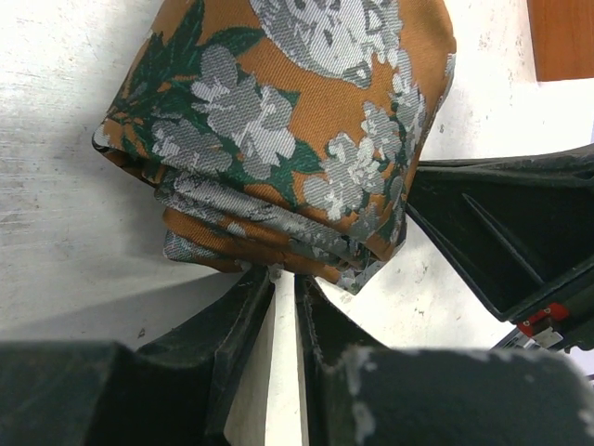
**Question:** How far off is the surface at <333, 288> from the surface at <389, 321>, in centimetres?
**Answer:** roughly 6.2 cm

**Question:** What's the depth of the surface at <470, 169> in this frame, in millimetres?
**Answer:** 174 mm, roughly.

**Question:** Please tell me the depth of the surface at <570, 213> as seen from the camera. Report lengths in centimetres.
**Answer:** Roughly 15.3 cm.

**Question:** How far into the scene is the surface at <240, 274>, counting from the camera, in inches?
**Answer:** It's 5.7 in away.

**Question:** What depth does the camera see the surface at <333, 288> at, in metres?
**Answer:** Estimated at 0.189 m.

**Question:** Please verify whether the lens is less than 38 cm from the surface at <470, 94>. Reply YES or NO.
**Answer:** YES

